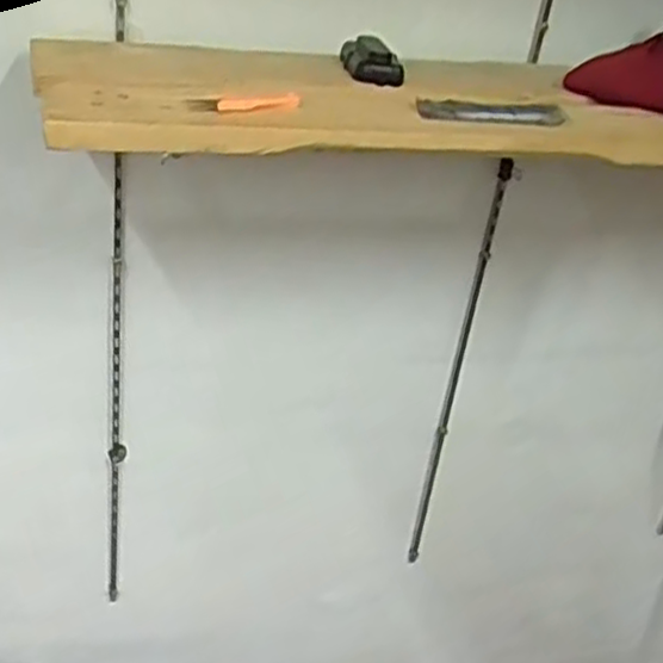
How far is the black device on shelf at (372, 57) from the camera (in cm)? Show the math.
Edges: (341, 62), (401, 62)
Physical size: about 6.1 cm
Size in the image = 401 - 341 = 60 px
Focal length: about 850 px
Depth = focal length * physical size / size in the image = 850 * 6.1 / 60 = 86.4 cm
